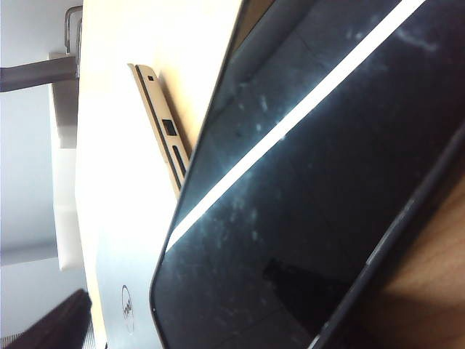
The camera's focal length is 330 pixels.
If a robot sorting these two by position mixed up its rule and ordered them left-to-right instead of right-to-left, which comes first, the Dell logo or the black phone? the Dell logo
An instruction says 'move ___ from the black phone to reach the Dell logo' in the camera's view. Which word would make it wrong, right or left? right
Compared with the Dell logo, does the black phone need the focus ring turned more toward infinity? no
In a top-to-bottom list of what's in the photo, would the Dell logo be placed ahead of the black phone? no
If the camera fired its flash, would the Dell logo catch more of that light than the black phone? no
